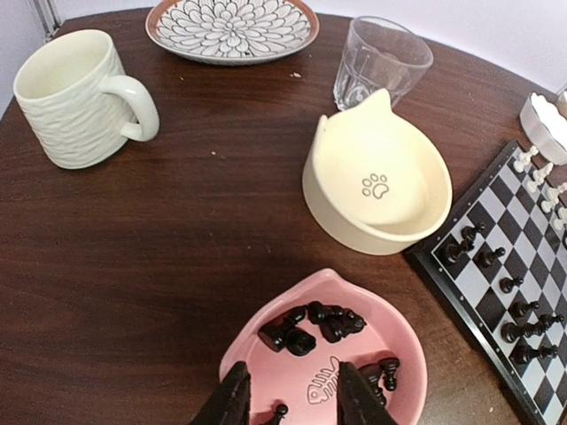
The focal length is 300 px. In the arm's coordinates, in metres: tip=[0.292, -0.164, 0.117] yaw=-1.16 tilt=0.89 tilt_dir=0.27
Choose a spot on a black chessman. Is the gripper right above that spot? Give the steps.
Black chessman: at (391, 363)
Where the gripper would land: (267, 366)
Gap right in the picture ≈ 0.082 m
Gap up in the picture ≈ -0.001 m
Picture right, in the arm's axes = (cos(yaw), sin(yaw)) = (cos(-1.16), sin(-1.16)) = (0.399, -0.917)
Picture up, in the arm's axes = (-sin(yaw), cos(yaw)) = (0.917, 0.399)
Move = gap right × picture right + gap up × picture up = 0.082 × (0.399, -0.917) + (-0.001) × (0.917, 0.399) = (0.032, -0.076) m
Target = tip + move = (0.292, -0.164) + (0.032, -0.076) = (0.324, -0.240) m
Distance to move = √(0.032² + (-0.076)²) = 0.082 m
Lined up (within 0.02 m)? 0.082 ≥ 0.02, so no
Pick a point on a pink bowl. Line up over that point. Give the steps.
Pink bowl: at (302, 382)
Where the gripper would land: (267, 366)
Gap right in the picture ≈ 0.023 m
Gap up in the picture ≈ -0.011 m
Picture right, in the arm's axes = (cos(yaw), sin(yaw)) = (cos(-1.16), sin(-1.16)) = (0.399, -0.917)
Picture up, in the arm's axes = (-sin(yaw), cos(yaw)) = (0.917, 0.399)
Move = gap right × picture right + gap up × picture up = 0.023 × (0.399, -0.917) + (-0.011) × (0.917, 0.399) = (-0.001, -0.025) m
Target = tip + move = (0.292, -0.164) + (-0.001, -0.025) = (0.291, -0.189) m
Distance to move = √((-0.001)² + (-0.025)²) = 0.025 m
Already lined up (within 0.02 m)? 0.025 ≥ 0.02, so no
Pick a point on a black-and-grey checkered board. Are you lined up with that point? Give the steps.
Black-and-grey checkered board: at (499, 201)
Where the gripper would land: (267, 366)
Gap right in the picture ≈ 0.242 m
Gap up in the picture ≈ 0.148 m
Picture right, in the arm's axes = (cos(yaw), sin(yaw)) = (cos(-1.16), sin(-1.16)) = (0.399, -0.917)
Picture up, in the arm's axes = (-sin(yaw), cos(yaw)) = (0.917, 0.399)
Move = gap right × picture right + gap up × picture up = 0.242 × (0.399, -0.917) + 0.148 × (0.917, 0.399) = (0.232, -0.163) m
Target = tip + move = (0.292, -0.164) + (0.232, -0.163) = (0.524, -0.327) m
Distance to move = √(0.232² + (-0.163)²) = 0.284 m
Lined up (within 0.02 m)? 0.284 ≥ 0.02, so no
